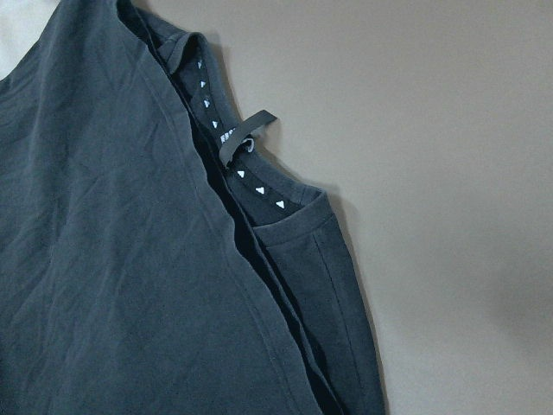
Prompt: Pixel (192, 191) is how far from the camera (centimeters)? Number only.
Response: 30.5

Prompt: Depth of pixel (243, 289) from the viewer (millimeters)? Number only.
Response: 269

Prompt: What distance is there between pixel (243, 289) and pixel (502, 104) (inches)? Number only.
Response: 7.7

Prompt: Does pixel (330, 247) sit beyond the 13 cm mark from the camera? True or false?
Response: True

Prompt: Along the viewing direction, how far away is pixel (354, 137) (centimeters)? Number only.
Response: 26.8

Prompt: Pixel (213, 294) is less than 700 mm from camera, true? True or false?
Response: True

